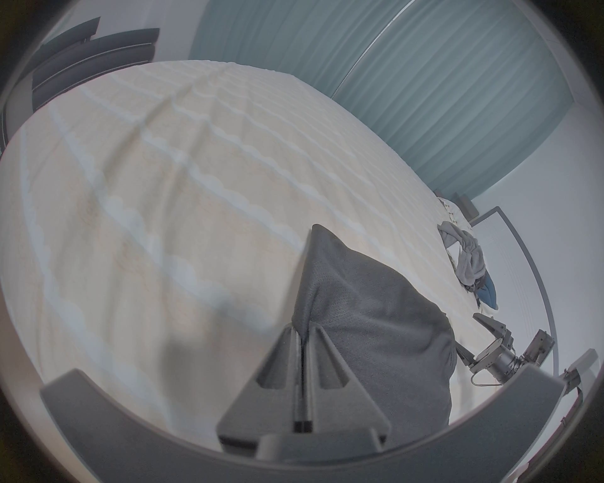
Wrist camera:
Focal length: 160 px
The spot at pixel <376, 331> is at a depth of 12.7 cm.
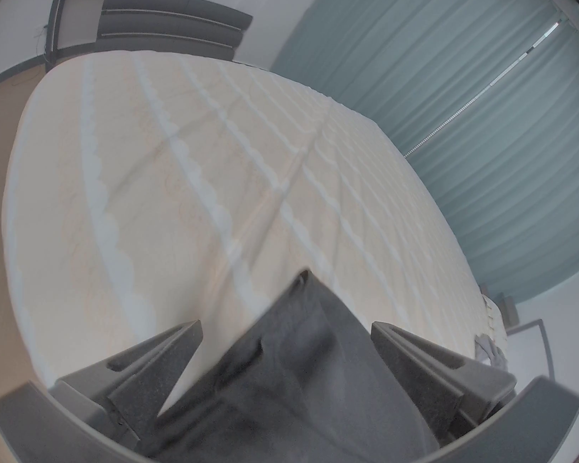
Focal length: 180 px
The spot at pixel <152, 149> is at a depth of 12.7 cm.
